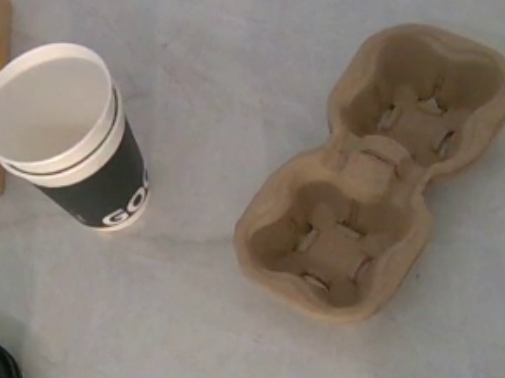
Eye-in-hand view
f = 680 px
Can you tell how far the cup is from the camera? Give it in inches.
Answer: Roughly 17.5 in from the viewpoint.
I'm about to grab the cup. How wide is it? Give it in inches.
Answer: About 3.1 in.
